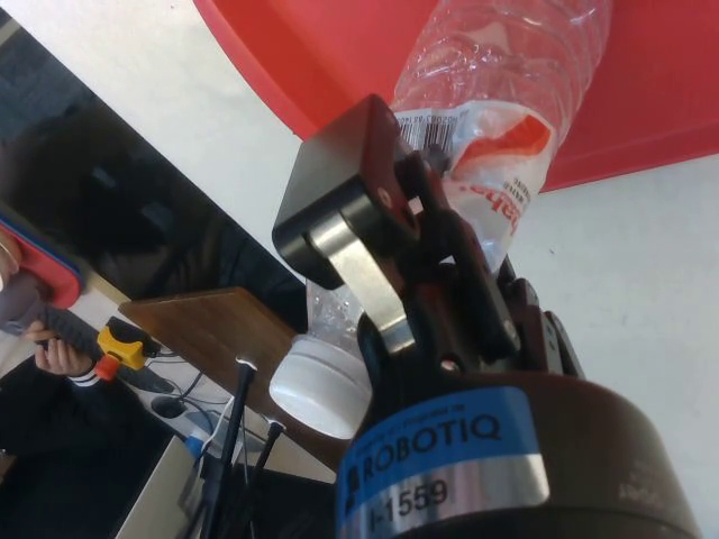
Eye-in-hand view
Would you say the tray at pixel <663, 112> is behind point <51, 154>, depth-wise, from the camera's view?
No

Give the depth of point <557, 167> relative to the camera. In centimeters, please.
I'd say 40.8 centimeters.

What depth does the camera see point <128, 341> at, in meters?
Around 1.245 meters.

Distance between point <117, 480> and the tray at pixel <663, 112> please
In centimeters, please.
That's roughly 161.7 centimeters.

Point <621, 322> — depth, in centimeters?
About 53.7 centimeters from the camera.

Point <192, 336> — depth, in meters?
Maybe 1.093 meters.

